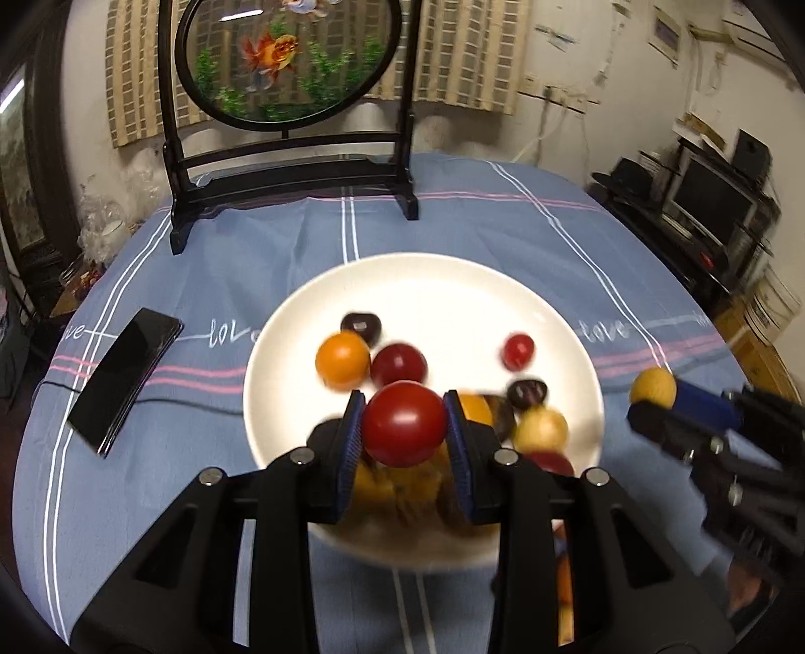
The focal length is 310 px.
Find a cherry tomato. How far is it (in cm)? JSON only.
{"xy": [519, 350], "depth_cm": 22.4}
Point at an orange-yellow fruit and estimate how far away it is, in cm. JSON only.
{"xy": [342, 360], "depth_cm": 19.6}
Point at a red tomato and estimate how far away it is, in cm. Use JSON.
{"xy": [405, 422], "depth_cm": 9.9}
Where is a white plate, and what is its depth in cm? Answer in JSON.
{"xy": [453, 281], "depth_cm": 28.6}
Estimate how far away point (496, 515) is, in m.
0.064
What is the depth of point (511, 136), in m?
0.979
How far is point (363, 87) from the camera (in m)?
0.326
